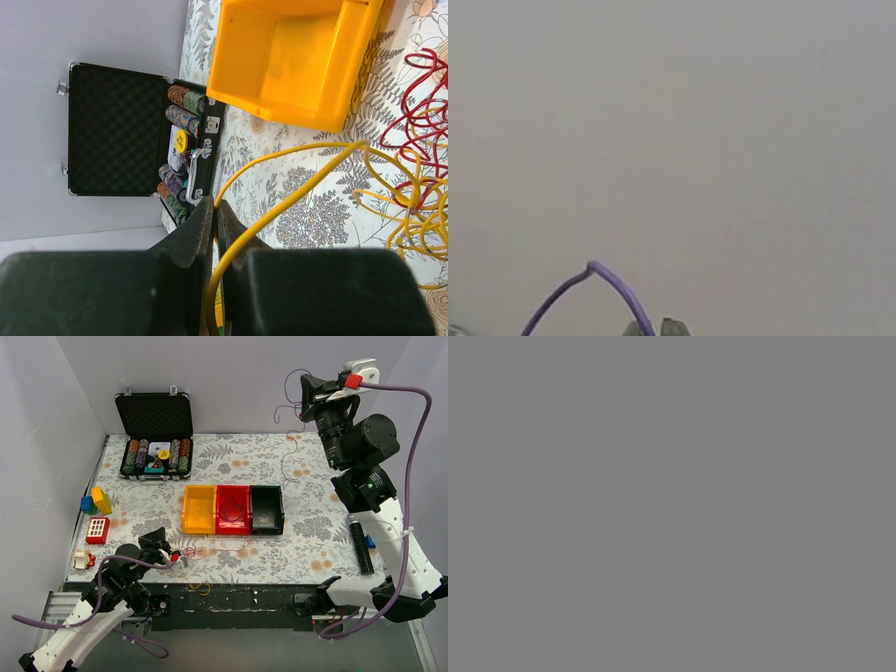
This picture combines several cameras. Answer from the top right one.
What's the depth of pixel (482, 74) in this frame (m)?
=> 0.627
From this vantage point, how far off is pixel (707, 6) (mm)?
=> 552
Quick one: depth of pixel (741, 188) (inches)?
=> 23.4
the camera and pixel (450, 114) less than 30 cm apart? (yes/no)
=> no
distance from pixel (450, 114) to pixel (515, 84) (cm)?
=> 8.1
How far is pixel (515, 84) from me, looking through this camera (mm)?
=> 620
